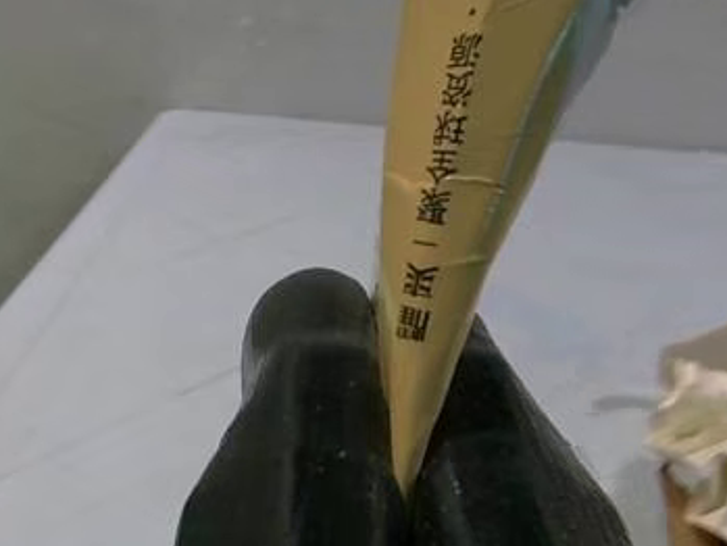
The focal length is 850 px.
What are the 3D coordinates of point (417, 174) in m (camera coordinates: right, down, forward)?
(0.004, -0.007, 0.062)

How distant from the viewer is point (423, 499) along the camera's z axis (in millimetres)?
63

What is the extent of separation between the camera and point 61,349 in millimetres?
365

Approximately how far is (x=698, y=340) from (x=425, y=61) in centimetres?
31.2

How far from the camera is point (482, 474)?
63 millimetres

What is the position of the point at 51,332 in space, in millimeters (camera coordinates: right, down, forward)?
(-144, 27, 377)

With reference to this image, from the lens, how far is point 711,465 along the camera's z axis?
0.868ft

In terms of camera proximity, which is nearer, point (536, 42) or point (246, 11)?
point (536, 42)

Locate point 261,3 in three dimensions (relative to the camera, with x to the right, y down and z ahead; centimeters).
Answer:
(-9.7, -25.5, 78.1)

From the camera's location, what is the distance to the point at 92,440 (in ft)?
1.015

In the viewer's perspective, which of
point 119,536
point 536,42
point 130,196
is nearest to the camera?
point 536,42

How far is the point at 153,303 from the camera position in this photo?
1.356 feet

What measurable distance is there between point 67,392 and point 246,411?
0.941ft

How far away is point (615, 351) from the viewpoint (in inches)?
16.23

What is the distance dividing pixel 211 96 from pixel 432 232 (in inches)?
30.41

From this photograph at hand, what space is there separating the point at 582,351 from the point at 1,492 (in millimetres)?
263

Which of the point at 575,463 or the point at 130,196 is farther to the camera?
the point at 130,196

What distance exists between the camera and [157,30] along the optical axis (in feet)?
2.557

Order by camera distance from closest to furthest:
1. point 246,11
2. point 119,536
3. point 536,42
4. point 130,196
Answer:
point 536,42, point 119,536, point 130,196, point 246,11

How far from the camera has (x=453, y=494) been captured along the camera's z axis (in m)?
0.062

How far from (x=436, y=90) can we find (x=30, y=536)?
0.822ft

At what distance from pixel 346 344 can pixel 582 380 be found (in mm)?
326

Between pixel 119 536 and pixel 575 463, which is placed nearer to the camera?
pixel 575 463
